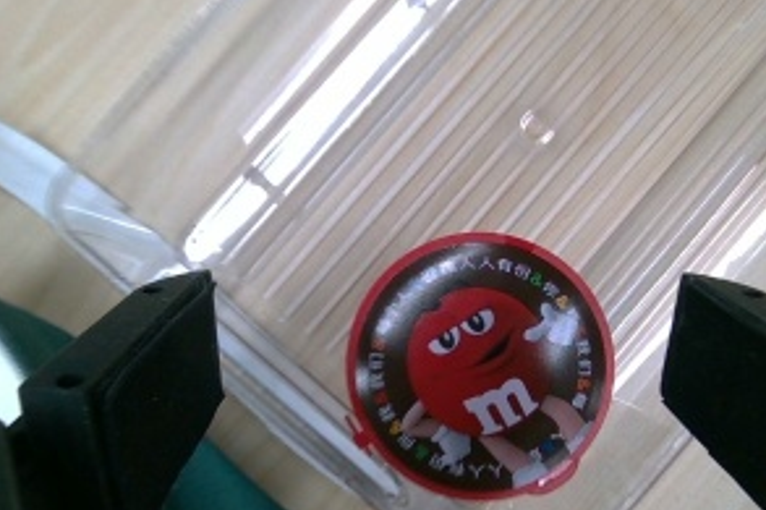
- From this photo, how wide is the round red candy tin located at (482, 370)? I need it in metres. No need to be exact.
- about 0.06 m
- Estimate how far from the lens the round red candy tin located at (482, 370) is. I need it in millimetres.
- about 132 mm
